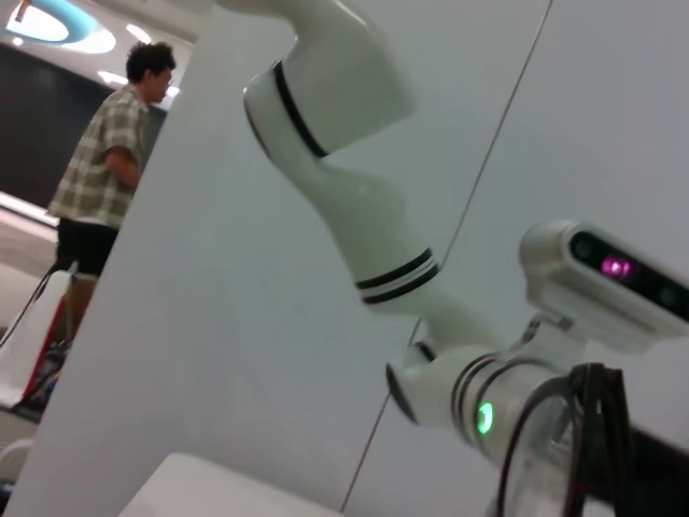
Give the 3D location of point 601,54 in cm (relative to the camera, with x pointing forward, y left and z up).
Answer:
(77.5, -29.3, 24.3)

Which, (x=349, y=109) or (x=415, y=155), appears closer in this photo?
(x=349, y=109)

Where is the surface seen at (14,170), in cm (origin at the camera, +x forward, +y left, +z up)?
(401.5, 205.6, 54.9)

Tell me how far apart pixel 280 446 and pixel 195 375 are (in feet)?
0.43

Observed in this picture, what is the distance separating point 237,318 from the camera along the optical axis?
77.1 centimetres

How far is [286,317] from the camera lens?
77.1 centimetres

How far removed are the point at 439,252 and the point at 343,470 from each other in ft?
0.92

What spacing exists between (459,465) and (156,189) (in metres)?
0.48

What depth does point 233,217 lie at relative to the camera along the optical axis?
772 millimetres

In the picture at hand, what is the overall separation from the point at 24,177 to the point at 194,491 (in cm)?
390.5

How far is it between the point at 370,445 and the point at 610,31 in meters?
0.56

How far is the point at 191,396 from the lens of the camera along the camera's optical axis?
0.77 meters

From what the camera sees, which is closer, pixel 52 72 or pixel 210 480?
pixel 210 480

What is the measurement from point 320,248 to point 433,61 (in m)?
0.26

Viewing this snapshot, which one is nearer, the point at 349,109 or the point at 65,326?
the point at 349,109

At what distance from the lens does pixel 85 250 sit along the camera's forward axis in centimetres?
195.6

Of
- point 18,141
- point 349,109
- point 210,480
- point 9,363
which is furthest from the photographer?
point 18,141

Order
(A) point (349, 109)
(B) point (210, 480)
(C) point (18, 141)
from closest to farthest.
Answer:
(A) point (349, 109) → (B) point (210, 480) → (C) point (18, 141)

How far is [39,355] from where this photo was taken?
1.78 metres

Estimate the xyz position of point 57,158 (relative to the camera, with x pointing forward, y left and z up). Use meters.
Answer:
(4.007, 1.791, 0.620)

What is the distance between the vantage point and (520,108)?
2.545 ft

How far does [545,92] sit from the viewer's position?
0.78m

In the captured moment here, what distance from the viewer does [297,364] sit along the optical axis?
2.523 ft
